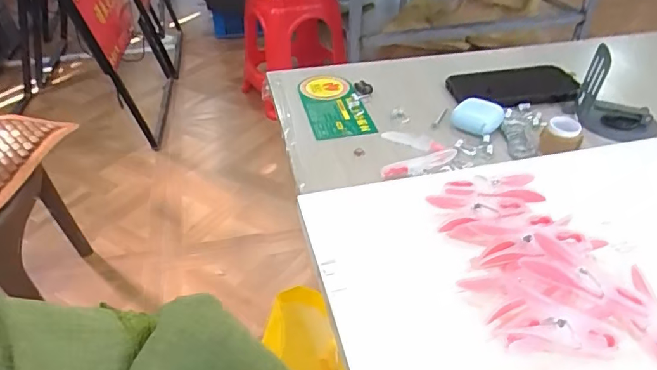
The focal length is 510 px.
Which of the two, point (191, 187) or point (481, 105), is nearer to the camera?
point (481, 105)

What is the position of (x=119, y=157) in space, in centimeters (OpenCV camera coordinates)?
(-70.9, -9.2, 171.1)

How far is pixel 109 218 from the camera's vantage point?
1.615 metres

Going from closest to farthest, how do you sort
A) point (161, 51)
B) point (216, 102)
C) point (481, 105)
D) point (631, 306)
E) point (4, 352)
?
point (4, 352)
point (631, 306)
point (481, 105)
point (216, 102)
point (161, 51)

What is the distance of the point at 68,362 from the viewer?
19.8cm

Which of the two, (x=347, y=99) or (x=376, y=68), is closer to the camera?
(x=347, y=99)

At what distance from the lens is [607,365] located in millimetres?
299

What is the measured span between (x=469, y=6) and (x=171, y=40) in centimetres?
146.3

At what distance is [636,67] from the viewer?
0.801 meters

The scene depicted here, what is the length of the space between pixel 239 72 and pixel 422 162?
5.902 ft

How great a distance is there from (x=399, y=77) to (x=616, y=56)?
0.406 metres

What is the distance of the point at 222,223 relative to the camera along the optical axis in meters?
1.469

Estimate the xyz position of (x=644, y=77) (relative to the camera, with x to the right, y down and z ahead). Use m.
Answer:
(0.503, -0.171, 0.807)

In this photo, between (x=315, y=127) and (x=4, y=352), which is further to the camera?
(x=315, y=127)

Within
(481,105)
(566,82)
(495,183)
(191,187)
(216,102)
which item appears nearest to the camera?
(495,183)

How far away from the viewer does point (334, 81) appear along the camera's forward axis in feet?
2.093

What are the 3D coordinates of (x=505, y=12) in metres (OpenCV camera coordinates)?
(0.739, -0.721, 2.119)

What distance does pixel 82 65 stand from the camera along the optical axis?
7.008ft

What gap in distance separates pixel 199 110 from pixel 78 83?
0.650m

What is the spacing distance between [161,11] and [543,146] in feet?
8.233

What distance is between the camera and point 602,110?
0.540 meters

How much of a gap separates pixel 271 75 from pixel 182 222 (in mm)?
949

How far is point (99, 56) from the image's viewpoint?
1.714m
